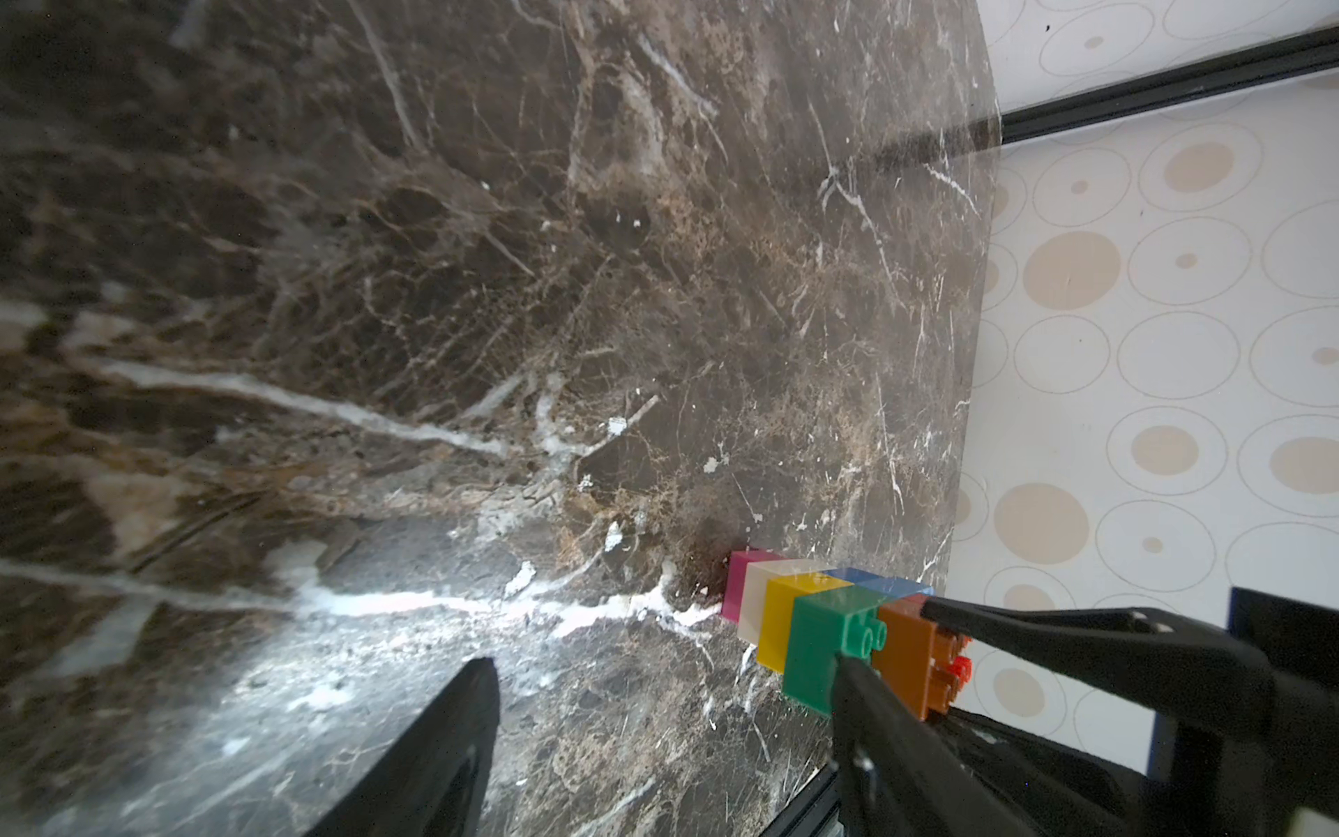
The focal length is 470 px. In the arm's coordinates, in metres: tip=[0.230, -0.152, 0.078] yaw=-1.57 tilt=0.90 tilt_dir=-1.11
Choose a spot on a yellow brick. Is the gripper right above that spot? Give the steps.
Yellow brick: at (785, 625)
Going straight down, the gripper lands at: (491, 579)
Offset right in the image ≈ 0.085 m
Offset up in the image ≈ -0.030 m
Image right, in the arm's axes = (cos(yaw), sin(yaw)) = (cos(-1.57), sin(-1.57)) = (0.001, -1.000)
Image up, in the arm's axes = (-sin(yaw), cos(yaw)) = (1.000, 0.001)
Move = offset right · image right + offset up · image up = 0.085 · (0.001, -1.000) + (-0.030) · (1.000, 0.001) = (-0.030, -0.085) m
Target = tip + move = (0.230, -0.152) + (-0.030, -0.085) = (0.200, -0.237) m
Length of the move = √((-0.030)² + (-0.085)²) = 0.090 m
Lined up (within 0.02 m)? 0.090 ≥ 0.02, so no
